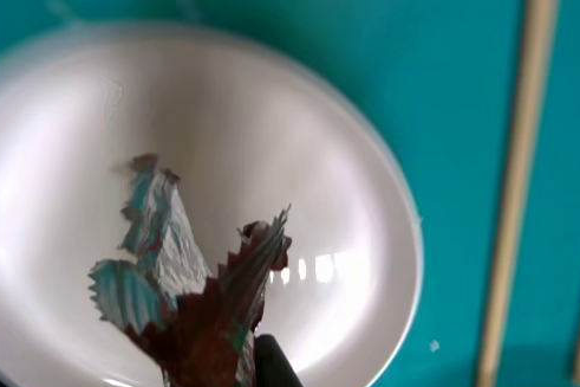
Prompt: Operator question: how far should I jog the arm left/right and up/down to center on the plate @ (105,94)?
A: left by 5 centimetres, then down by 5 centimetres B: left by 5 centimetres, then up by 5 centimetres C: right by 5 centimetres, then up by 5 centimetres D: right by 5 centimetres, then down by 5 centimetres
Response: B

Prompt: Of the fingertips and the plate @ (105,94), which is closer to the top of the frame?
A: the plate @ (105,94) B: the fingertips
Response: A

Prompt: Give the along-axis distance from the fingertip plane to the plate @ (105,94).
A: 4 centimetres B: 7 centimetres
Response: B

